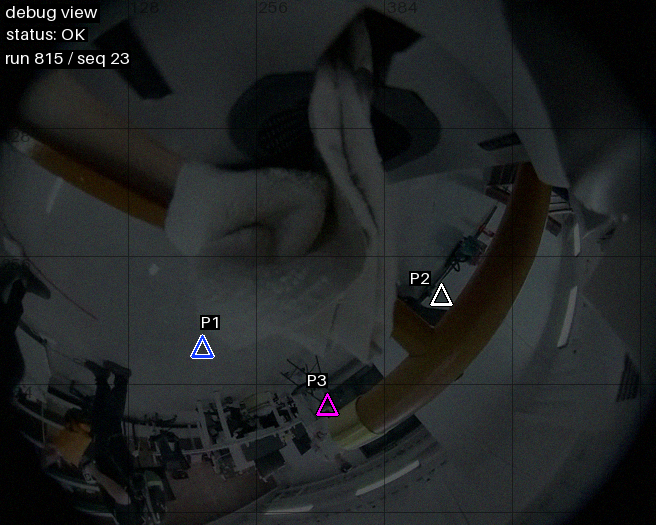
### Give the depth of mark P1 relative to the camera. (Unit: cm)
96

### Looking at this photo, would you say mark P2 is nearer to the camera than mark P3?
no

